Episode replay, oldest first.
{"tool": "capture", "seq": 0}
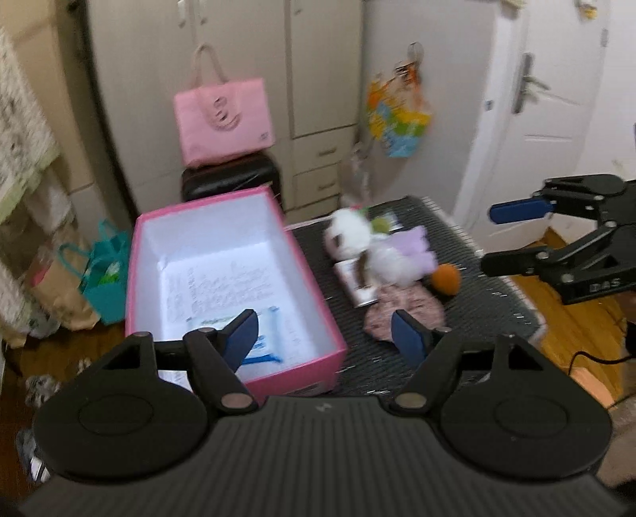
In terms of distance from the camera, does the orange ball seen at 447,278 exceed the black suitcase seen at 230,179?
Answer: No.
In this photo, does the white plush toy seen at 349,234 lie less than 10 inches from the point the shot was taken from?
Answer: No.
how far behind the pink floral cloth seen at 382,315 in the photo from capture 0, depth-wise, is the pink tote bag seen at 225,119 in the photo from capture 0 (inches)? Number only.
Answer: 20.4
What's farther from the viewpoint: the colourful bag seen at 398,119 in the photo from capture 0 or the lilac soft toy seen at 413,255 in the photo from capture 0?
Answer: colourful bag
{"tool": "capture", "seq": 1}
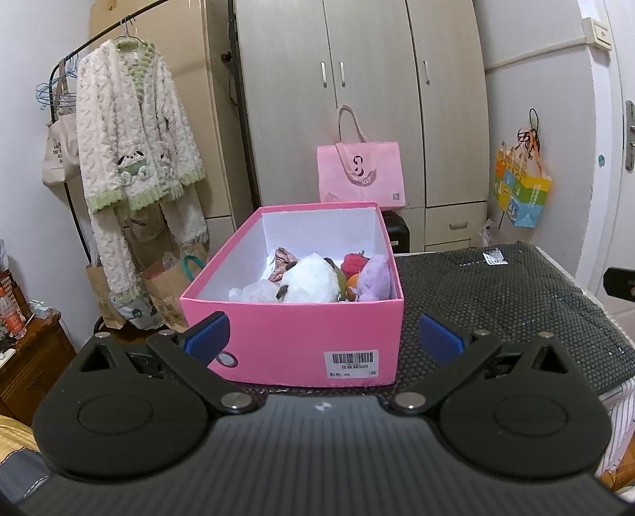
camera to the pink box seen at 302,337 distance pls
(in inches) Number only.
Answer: 9.8
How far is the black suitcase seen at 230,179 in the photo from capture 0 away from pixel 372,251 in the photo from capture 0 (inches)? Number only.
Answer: 27.0
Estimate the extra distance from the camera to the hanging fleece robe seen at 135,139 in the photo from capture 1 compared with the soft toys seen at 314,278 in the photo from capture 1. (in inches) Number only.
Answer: 19.1
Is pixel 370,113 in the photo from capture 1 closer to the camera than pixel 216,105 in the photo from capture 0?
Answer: No.
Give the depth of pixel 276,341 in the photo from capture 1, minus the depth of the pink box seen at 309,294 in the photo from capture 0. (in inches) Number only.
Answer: -2.4
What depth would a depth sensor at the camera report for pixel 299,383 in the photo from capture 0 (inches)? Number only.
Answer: 10.2
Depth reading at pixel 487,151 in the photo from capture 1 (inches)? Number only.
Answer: 45.8
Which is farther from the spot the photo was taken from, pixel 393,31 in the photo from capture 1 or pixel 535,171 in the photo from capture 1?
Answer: pixel 393,31 in the photo from capture 1
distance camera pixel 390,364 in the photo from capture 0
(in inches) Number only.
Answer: 13.8
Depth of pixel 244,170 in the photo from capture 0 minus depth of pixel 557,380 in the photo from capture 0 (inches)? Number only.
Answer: 36.2
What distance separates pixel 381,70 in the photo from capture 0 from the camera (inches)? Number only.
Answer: 42.0
